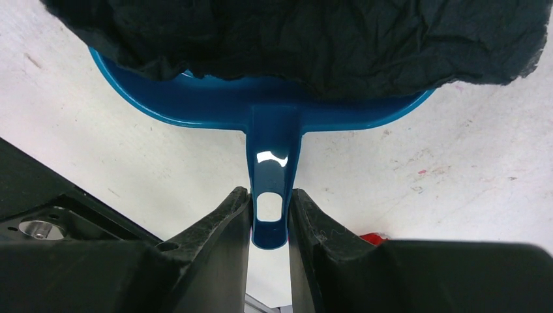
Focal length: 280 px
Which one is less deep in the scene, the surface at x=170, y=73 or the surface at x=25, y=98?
The surface at x=170, y=73
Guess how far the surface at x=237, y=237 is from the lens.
9.4 centimeters
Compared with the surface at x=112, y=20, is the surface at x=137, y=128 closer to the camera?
Nope
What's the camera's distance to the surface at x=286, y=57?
8.2 centimeters
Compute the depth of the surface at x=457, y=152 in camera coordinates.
18.2 centimeters
